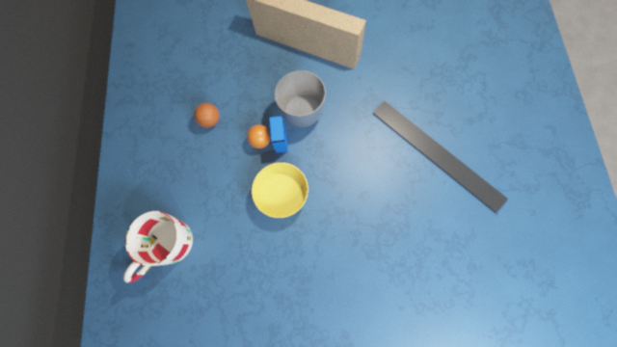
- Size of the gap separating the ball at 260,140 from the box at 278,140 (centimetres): 0.6 centimeters
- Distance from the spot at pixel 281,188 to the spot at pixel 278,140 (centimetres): 8.3 centimeters
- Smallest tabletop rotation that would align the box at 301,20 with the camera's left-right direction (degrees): 24 deg
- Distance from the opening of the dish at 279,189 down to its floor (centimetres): 2.6 centimeters
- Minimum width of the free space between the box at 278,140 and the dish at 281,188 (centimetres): 3.0 centimeters
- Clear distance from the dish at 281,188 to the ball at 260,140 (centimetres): 4.1 centimeters
